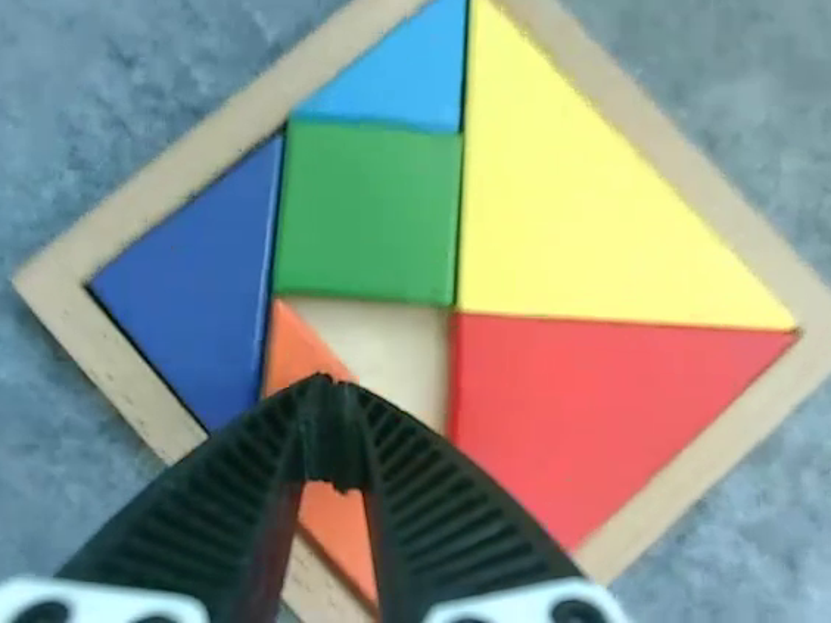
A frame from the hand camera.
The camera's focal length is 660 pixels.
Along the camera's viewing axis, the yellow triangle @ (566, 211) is 0.134 m out.
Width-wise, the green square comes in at 0.035 m.
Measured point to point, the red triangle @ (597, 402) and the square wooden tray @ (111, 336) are 0.095 m apart.
